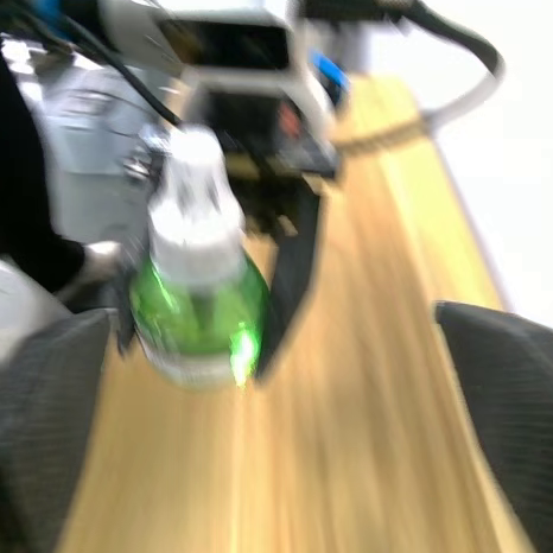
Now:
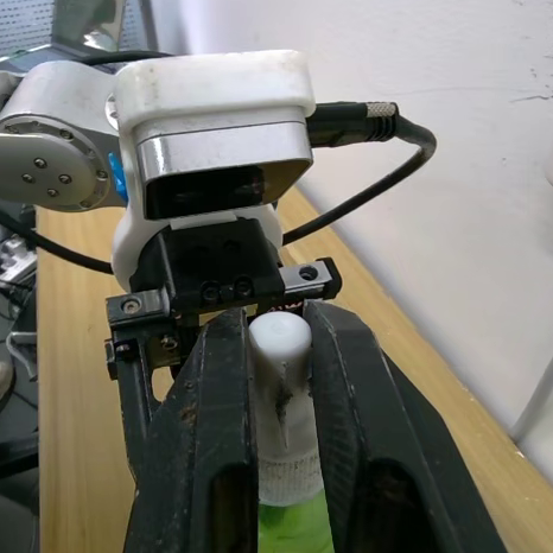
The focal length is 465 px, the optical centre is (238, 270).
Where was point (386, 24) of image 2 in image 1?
out of view
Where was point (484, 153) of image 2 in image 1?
out of view
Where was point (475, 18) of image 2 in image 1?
out of view
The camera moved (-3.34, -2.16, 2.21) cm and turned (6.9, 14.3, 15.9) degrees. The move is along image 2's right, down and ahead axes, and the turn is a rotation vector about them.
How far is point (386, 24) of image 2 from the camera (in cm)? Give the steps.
Same point in image 1: out of view, so can't triangulate
Depth by eye ≈ 32.2 cm
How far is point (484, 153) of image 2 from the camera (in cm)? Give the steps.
Same point in image 1: out of view, so can't triangulate
Depth by eye ≈ 26.4 cm
